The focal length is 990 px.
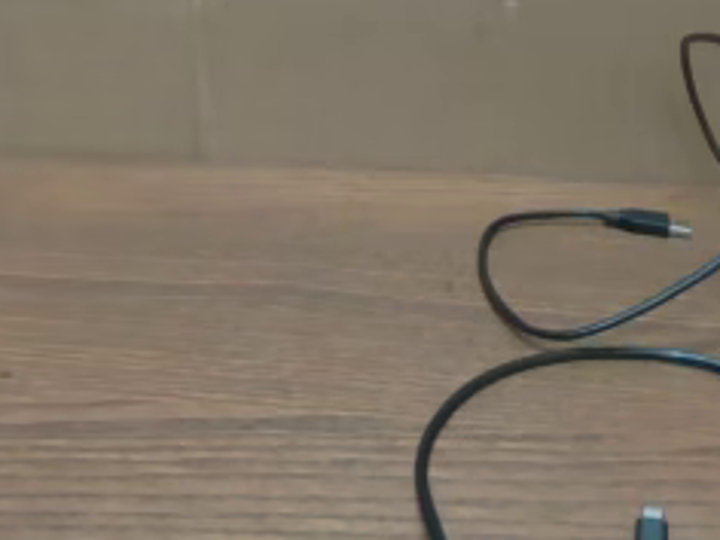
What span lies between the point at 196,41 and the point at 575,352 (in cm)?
31.4

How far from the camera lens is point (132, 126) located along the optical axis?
2.117 feet

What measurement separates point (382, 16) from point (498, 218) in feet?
0.463

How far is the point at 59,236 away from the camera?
55.6 cm

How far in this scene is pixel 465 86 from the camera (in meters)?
0.607

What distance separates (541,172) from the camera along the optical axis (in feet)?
2.057

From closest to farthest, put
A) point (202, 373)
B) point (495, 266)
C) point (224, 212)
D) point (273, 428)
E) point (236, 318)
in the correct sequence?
point (273, 428), point (202, 373), point (236, 318), point (495, 266), point (224, 212)

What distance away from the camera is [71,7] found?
2.012 ft

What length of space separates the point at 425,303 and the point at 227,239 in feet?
0.414

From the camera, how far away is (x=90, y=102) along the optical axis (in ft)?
2.102

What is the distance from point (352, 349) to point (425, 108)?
8.46 inches

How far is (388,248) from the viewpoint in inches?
21.33

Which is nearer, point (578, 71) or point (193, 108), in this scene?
point (578, 71)

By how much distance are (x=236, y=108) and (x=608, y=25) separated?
0.236 meters

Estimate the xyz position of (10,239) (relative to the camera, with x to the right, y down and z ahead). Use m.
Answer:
(-0.194, -0.017, 0.552)

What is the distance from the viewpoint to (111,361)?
44.7 centimetres

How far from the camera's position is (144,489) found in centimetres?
37.5

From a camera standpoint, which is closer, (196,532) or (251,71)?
(196,532)

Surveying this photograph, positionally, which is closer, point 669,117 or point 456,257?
point 456,257

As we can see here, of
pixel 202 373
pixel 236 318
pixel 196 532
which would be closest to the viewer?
pixel 196 532

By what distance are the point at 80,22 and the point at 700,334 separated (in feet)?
1.352

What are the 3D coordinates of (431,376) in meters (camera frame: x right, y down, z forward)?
(0.031, 0.046, 0.438)

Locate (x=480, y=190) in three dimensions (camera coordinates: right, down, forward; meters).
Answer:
(0.074, -0.050, 0.611)
